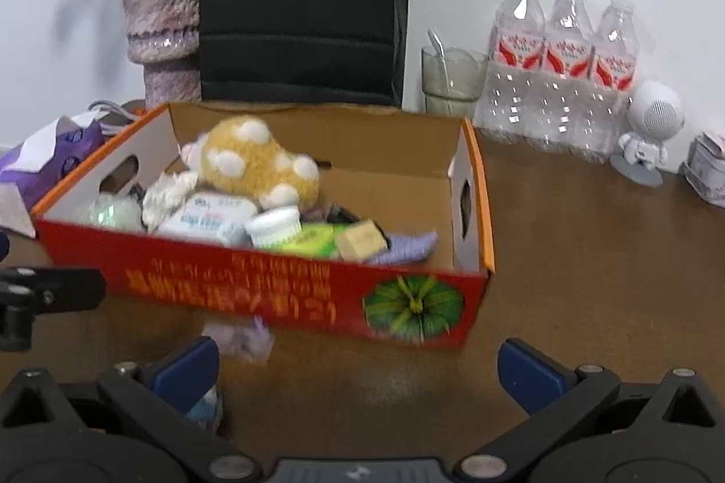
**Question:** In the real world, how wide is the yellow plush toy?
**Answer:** 2.1 in

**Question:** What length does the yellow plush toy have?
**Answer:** 4.0 in

